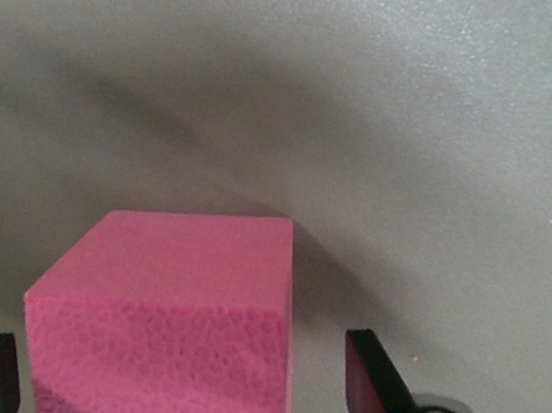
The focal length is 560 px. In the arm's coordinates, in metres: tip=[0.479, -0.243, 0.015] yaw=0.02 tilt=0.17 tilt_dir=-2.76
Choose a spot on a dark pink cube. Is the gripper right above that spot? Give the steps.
Dark pink cube: pixel (166, 346)
Going straight down, the gripper lands at: (182, 340)
Error right in the image: about 0.005 m (as if seen from straight overhead; perspective puts the point's pixel left of the landing spot)
Error up in the image: about 0.021 m
Image right, in the arm's axes = (cos(yaw), sin(yaw)) = (cos(0.02), sin(0.02)) = (1.000, 0.020)
Image up, in the arm's axes = (-sin(yaw), cos(yaw)) = (-0.020, 1.000)
Move = error right * image right + error up * image up = 0.005 * (1.000, 0.020) + 0.021 * (-0.020, 1.000) = (0.005, 0.021) m
Goal = tip + move = (0.479, -0.243) + (0.005, 0.021) = (0.484, -0.222) m
Distance to move = sqrt(0.005^2 + 0.021^2) = 0.022 m
Lined up (within 0.02 m)? 0.022 >= 0.02, so no
